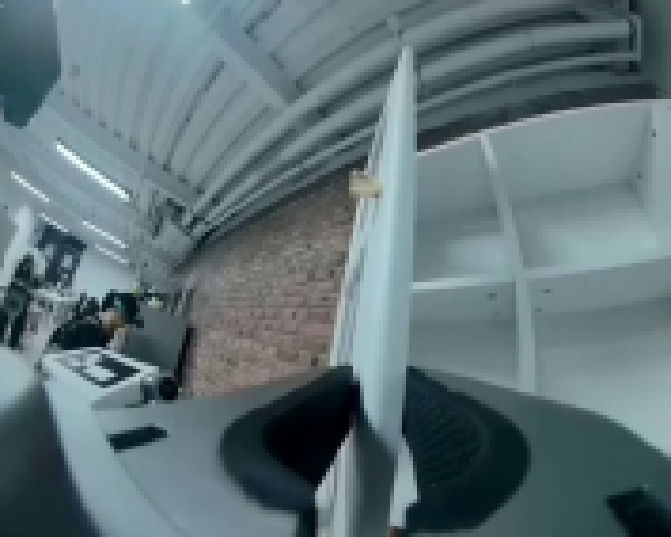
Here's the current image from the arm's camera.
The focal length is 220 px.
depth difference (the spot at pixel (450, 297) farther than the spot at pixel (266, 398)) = 23.0 centimeters.
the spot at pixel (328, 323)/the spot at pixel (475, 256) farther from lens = The spot at pixel (328, 323).
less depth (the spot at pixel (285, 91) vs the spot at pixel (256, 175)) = The spot at pixel (285, 91).
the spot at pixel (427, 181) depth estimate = 47.6 centimeters.
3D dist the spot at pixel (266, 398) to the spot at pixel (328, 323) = 75.3 centimeters.
